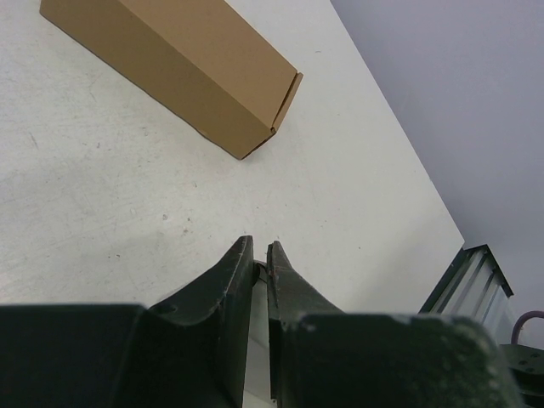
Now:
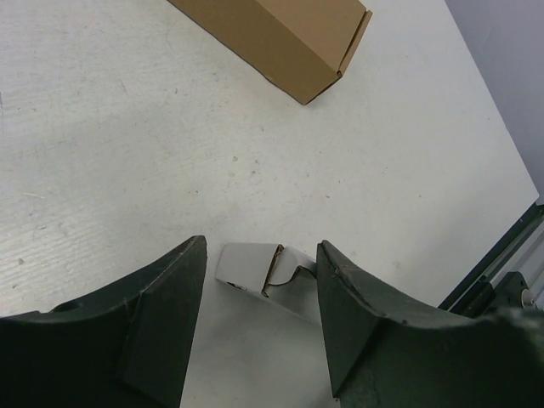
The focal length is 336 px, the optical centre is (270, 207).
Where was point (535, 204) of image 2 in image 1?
[462, 249]
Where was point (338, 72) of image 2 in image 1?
[272, 129]
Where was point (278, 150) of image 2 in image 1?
[212, 206]
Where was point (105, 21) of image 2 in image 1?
[16, 70]
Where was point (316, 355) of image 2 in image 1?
out of view
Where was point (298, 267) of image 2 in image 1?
moved
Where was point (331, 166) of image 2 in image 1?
[270, 221]
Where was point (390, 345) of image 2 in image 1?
on the gripper
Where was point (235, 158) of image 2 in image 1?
[165, 216]
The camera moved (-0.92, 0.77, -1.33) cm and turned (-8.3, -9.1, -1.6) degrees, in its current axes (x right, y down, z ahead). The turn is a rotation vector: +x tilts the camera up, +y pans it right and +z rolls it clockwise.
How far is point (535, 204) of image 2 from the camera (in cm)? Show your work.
Same point in image 1: (462, 249)
Lens distortion: small
Without the rotation = (462, 249) rotated by (8.3, 9.1, 1.6) degrees = (538, 209)
Shift in y = 209 - 204 = 5 px, too small to triangulate
Depth by eye: about 48.6 cm
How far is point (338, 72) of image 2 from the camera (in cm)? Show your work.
Same point in image 1: (272, 129)
Lens distortion: small
Without the rotation = (272, 129) rotated by (8.3, 9.1, 1.6) degrees = (330, 75)
Shift in x = 330 - 338 = -8 px, too small to triangulate
Depth by eye: about 25.9 cm
